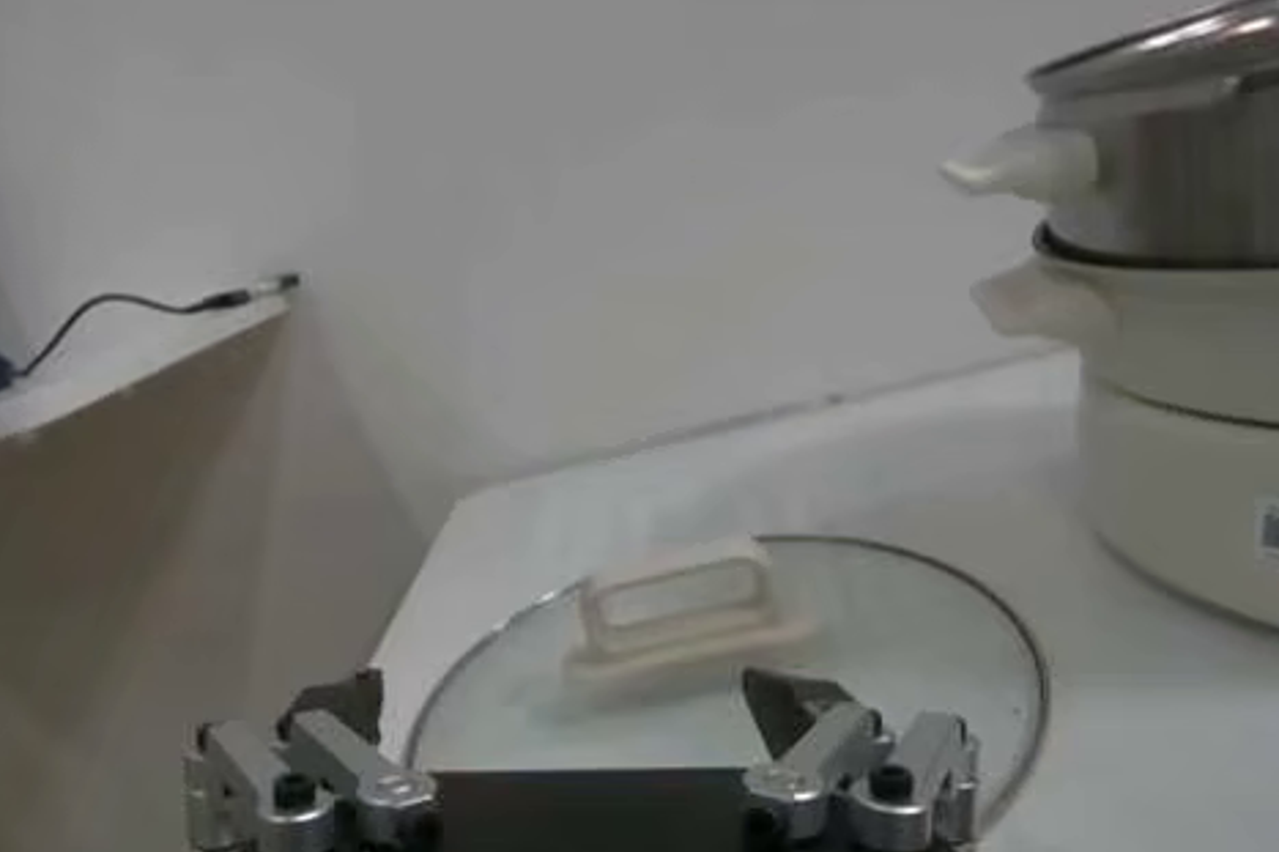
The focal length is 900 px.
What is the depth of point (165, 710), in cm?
95.2
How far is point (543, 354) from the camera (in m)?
0.750
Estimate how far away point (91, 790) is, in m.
1.010
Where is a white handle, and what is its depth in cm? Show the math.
Position in the image: (1036, 163)
Endpoints: (966, 158), (1097, 168)
Span in pixels = √((1097 - 966)² + (168 - 158)²) = 131 px
Real span ≈ 5.1 cm
Distance from the camera = focal length × real span / span in pixels = 900 × 5.1 / 131 = 35.0 cm
